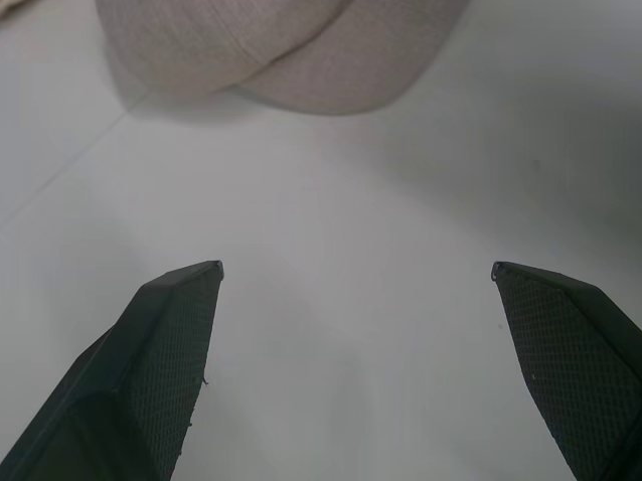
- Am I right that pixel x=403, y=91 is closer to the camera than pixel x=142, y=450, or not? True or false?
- False.
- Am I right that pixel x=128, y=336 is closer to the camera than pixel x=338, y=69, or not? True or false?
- True.
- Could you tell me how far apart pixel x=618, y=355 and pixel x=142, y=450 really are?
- 76 mm.
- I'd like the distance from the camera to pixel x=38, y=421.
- 54 mm.
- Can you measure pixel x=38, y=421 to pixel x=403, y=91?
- 242 mm.
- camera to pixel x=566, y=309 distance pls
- 74 mm.
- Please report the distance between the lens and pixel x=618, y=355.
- 62 mm.
